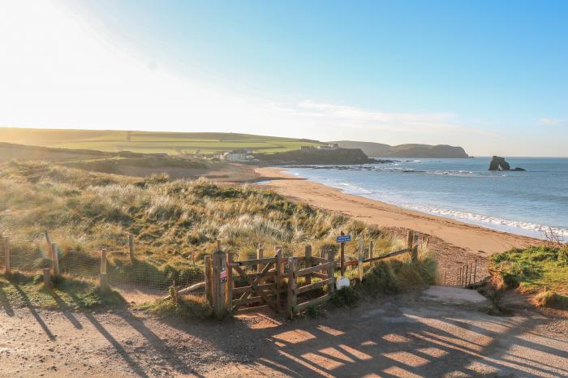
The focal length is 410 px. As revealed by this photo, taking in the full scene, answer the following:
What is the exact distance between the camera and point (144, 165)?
66.2 metres

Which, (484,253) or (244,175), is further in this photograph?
(244,175)

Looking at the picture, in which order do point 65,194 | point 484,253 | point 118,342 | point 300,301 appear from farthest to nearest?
1. point 65,194
2. point 484,253
3. point 300,301
4. point 118,342

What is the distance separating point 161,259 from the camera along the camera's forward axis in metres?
14.9

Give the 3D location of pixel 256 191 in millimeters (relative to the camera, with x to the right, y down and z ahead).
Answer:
(-2203, 164, 33219)

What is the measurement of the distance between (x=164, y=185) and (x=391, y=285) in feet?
88.1

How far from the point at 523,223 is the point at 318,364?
30060 mm

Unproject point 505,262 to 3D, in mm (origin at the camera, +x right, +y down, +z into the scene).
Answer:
(8076, 2672, 14914)

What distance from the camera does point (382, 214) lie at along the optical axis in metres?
33.2

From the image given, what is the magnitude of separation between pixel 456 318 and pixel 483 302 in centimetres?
168

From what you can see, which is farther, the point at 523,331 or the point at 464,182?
the point at 464,182

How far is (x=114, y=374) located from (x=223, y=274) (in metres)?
2.97

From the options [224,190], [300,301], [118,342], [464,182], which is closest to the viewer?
[118,342]

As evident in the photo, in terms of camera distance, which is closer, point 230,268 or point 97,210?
point 230,268

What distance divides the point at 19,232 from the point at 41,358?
10930mm

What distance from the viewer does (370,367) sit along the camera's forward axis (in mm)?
7703

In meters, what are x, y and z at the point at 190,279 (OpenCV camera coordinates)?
(-2.92, 2.82, 12.76)

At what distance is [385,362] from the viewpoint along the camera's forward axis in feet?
26.1

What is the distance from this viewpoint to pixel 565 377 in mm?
7348

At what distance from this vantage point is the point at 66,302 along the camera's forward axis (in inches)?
404

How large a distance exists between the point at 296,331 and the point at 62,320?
208 inches

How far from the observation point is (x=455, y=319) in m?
10.1

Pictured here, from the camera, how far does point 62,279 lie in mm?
11328
